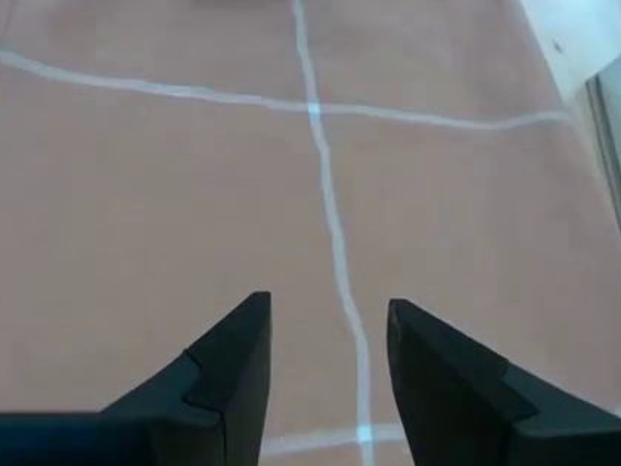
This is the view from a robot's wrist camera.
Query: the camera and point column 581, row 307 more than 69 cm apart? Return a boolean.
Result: false
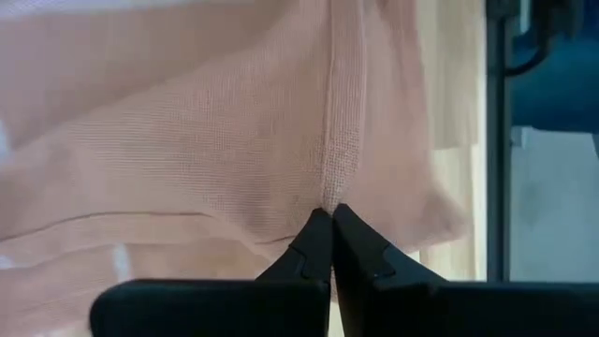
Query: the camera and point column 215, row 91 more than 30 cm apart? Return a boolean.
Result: false
